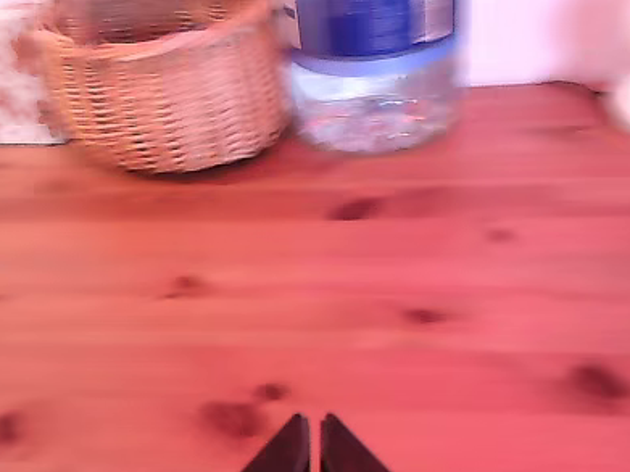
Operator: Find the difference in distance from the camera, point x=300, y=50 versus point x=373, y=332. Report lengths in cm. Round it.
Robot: 16 cm.
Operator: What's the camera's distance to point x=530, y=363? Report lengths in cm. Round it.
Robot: 41 cm.
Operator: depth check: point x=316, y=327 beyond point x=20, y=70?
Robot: No.
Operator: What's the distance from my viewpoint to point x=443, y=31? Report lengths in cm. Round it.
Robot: 59 cm.
